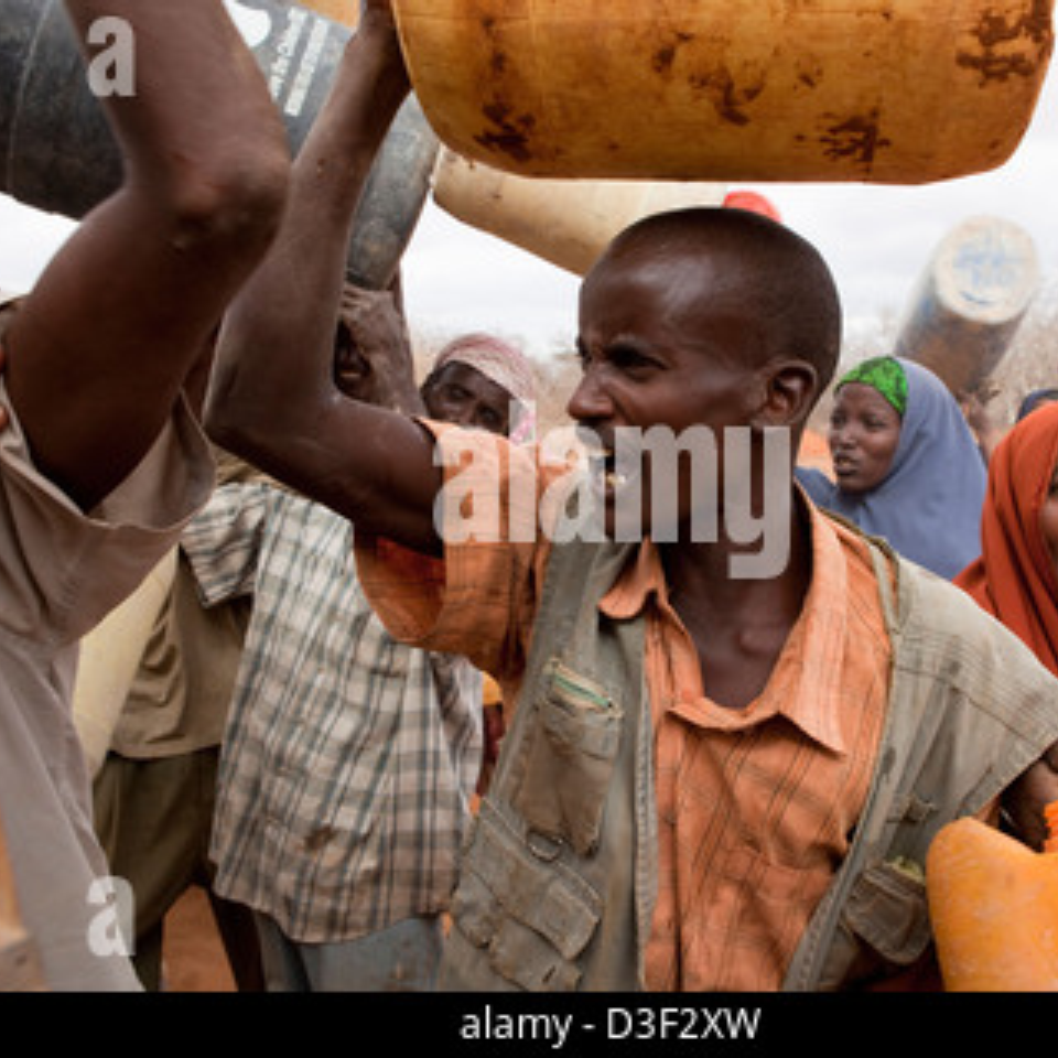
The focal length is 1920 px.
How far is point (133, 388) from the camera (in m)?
1.276
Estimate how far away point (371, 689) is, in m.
2.361
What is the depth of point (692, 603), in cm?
169.8
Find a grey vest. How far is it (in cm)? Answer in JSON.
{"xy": [606, 788], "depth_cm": 155.6}
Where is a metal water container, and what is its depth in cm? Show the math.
Position in the image: (970, 302)
Edges: (937, 375), (1010, 223)
Span in pixels = √((1010 - 937)² + (375 - 223)²) = 169 px
Actual span ≈ 38.0 cm
Depth = focal length × actual span / span in pixels = 1920 × 38.0 / 169 = 431.7 cm
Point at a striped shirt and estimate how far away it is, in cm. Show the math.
Position in the image: (709, 755)
Edges: (431, 424), (834, 867)
Span in pixels = √((834 - 431)² + (867 - 424)²) = 599 px
Actual span ≈ 48.6 cm
Depth = focal length × actual span / span in pixels = 1920 × 48.6 / 599 = 155.8 cm
